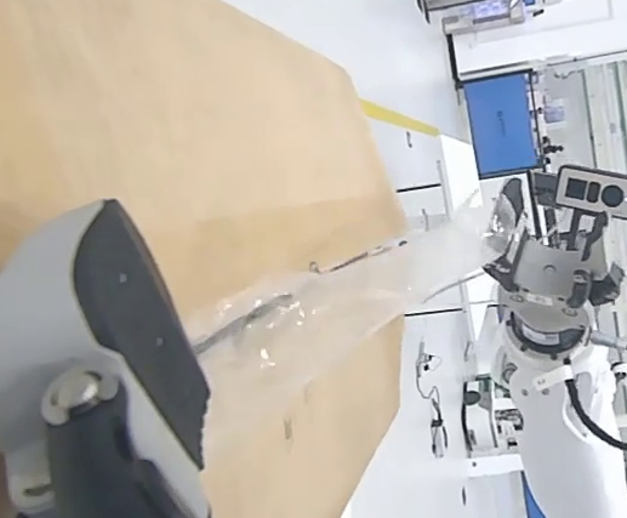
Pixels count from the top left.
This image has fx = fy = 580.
How far away from the viewer does the box at [117, 112] sit, in mm? Leave out the unit.
162
When you look at this photo, can you tell me which of the two, the spot at pixel [79, 171] or the spot at pixel [378, 508], is positioned farther away from the camera that took it?
spot at pixel [378, 508]
Now find how far the spot at pixel [221, 212] is from the box at [117, 112]. (Unit: mm) Leave out the unit.
47
please estimate depth for the spot at pixel [520, 386]
(Unit: mm) Leave out the unit.
463
Taking 9000 millimeters as the threshold, is the spot at pixel [435, 74] beyond it from the camera?
No
